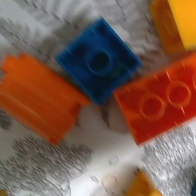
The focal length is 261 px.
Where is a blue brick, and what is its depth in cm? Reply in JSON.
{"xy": [99, 61], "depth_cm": 13.5}
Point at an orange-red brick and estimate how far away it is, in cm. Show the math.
Pixel: (176, 95)
Opposite edges: (165, 67), (191, 118)
Size in the image = √((191 − 165)² + (118 − 67)²) = 57 px
Actual size ≈ 3.1 cm
Depth = focal length × actual size ÷ size in the image = 261 × 3.1 ÷ 57 = 14.2 cm
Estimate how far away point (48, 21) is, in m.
0.148
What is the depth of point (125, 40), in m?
0.154
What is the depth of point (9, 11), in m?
0.145
